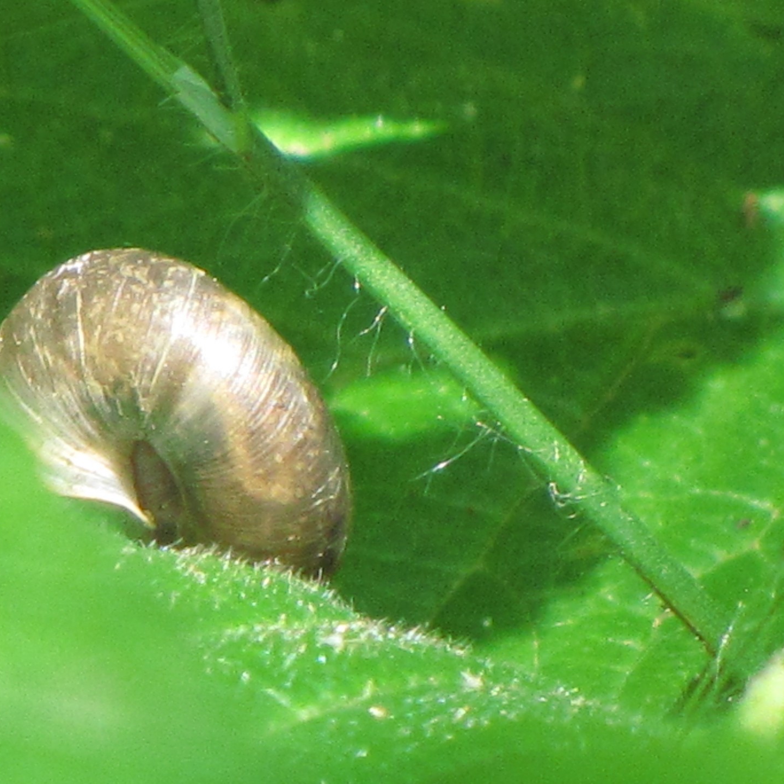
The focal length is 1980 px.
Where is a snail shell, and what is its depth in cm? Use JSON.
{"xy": [176, 409], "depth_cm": 6.4}
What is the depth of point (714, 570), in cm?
6.9
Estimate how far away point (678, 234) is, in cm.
7.4
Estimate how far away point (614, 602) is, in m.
0.07
